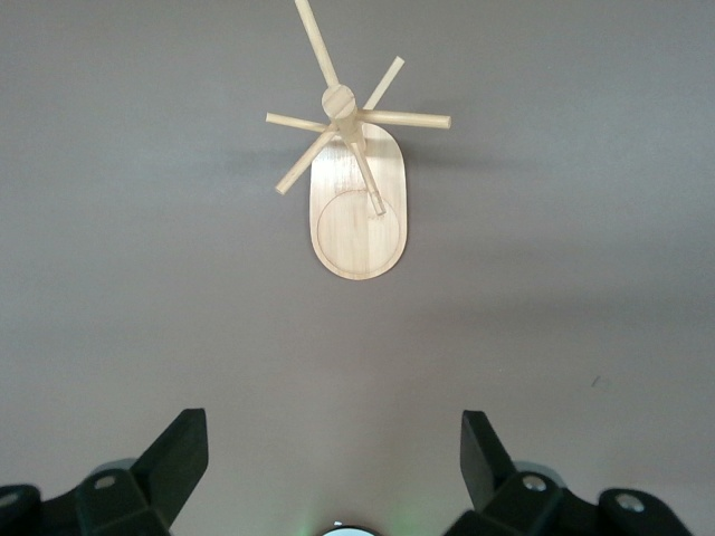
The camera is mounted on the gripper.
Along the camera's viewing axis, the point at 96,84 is 0.61 metres out.
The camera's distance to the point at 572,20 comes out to 0.57 metres.
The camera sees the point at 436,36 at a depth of 0.58 metres.
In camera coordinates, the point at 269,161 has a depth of 0.62 metres.
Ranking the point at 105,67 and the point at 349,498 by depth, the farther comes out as the point at 349,498.
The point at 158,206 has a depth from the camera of 0.63 metres.
